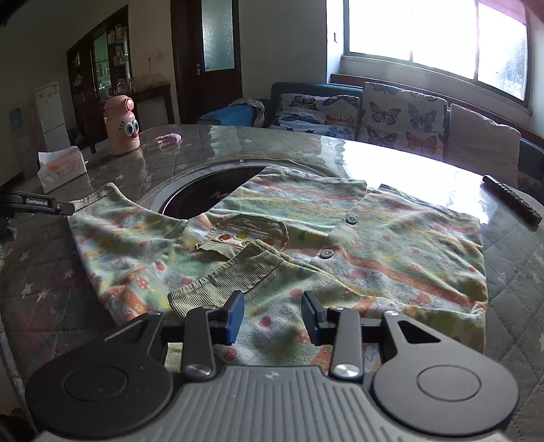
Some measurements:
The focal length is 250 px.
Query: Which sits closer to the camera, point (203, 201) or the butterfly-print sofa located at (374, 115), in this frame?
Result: Pretty sure it's point (203, 201).
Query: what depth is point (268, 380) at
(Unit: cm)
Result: I'd say 5.1cm.
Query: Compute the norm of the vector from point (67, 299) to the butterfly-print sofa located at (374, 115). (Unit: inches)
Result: Straight line: 71.1in.
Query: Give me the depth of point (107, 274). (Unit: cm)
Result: It's about 20.8cm away.
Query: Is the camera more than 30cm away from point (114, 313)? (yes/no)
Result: no
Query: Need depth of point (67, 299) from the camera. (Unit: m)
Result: About 0.190m from the camera.
